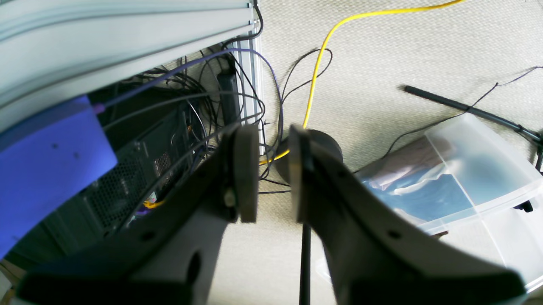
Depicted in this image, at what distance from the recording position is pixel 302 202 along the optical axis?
9.5 cm

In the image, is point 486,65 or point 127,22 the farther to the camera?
point 486,65

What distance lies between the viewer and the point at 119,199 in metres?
0.441

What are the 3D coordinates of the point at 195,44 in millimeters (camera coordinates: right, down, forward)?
(-94, -132, 282)

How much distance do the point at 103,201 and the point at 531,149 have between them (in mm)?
1032

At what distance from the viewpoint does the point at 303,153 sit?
0.093 metres

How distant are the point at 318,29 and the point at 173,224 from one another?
0.603m

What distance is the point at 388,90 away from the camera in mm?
608

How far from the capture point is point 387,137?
68.1 cm

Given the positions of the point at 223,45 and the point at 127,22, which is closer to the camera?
the point at 127,22

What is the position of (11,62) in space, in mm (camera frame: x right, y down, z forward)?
(-126, -44, 110)

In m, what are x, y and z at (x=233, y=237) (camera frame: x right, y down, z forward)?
(-0.184, 0.400, 1.093)

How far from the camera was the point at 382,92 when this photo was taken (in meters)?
0.612

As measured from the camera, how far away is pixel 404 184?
64.7 cm

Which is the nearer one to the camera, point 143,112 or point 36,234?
point 36,234

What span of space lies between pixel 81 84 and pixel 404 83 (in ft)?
2.138

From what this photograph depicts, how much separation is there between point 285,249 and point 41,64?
1.090 meters

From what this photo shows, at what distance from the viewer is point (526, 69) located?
0.528 metres

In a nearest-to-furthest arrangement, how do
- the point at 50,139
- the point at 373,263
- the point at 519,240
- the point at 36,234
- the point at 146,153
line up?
the point at 373,263, the point at 50,139, the point at 36,234, the point at 146,153, the point at 519,240

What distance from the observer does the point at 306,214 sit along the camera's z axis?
0.099 meters

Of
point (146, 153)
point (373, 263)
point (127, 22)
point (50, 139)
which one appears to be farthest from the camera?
point (146, 153)

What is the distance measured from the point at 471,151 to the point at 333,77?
0.359 metres

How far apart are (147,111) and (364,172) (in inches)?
25.36
